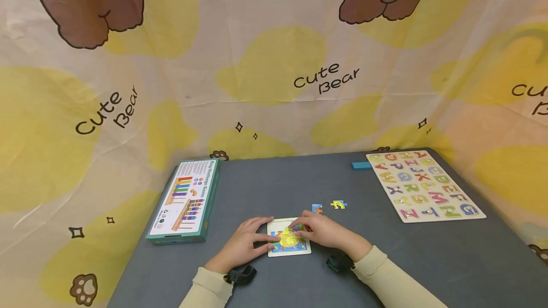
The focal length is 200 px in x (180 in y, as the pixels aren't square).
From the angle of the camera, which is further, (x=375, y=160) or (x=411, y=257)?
(x=375, y=160)

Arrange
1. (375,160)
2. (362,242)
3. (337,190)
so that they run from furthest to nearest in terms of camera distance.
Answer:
(375,160) → (337,190) → (362,242)

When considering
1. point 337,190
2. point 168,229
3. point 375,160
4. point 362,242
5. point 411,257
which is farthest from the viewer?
point 375,160

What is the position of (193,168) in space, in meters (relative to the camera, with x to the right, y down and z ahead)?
(-0.299, 0.060, 0.720)

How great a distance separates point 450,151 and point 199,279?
904 millimetres

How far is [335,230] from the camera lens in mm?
467

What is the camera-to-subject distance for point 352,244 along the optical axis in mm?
440

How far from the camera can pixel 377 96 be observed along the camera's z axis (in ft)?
2.092

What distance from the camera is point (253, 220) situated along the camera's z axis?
1.807 feet

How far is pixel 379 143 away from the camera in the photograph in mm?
772

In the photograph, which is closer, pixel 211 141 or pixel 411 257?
pixel 411 257

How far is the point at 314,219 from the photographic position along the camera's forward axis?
0.504 meters

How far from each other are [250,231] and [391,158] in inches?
22.87

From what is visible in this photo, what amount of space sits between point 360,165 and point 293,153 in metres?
0.250

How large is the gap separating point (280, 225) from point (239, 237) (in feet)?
0.428

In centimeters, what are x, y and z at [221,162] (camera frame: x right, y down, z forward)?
(-22.1, 4.2, 81.1)

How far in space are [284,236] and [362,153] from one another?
18.57 inches

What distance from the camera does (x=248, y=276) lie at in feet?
1.513

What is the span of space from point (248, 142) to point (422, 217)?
1.969 ft

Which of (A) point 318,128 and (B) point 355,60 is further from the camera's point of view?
(A) point 318,128

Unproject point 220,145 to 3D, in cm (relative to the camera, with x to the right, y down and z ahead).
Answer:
(-21.2, -3.3, 76.3)

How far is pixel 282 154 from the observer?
2.632ft

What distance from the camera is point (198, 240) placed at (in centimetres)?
54.2
